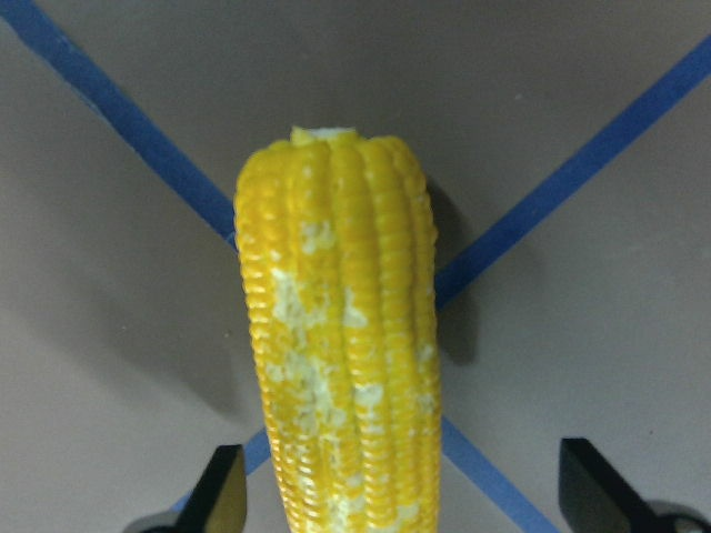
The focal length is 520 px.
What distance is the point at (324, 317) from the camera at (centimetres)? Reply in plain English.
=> Seen from the camera, the point at (324, 317) lies at a depth of 12.2 centimeters.
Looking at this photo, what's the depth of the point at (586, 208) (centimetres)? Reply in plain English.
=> The range from the camera to the point at (586, 208) is 17.0 centimeters.
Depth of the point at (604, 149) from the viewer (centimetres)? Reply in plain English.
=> The distance from the camera to the point at (604, 149) comes out to 16.5 centimeters.
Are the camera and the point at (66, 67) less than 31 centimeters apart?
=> yes
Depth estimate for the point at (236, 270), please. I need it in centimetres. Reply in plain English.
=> Seen from the camera, the point at (236, 270) lies at a depth of 16.8 centimeters.
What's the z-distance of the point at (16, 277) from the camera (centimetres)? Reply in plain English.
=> In camera coordinates, the point at (16, 277) has a depth of 16.3 centimeters.
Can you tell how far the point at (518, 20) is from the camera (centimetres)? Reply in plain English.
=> The distance from the camera to the point at (518, 20) is 15.3 centimeters.
